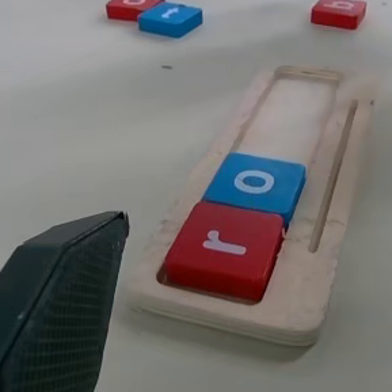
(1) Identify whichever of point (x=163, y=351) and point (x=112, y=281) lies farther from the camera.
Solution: point (x=163, y=351)
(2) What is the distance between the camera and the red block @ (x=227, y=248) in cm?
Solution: 17.6
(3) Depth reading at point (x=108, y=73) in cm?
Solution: 31.6
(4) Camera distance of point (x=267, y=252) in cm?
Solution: 17.3
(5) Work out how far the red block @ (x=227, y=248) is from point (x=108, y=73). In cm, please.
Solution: 17.6
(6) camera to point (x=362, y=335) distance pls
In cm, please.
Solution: 16.1
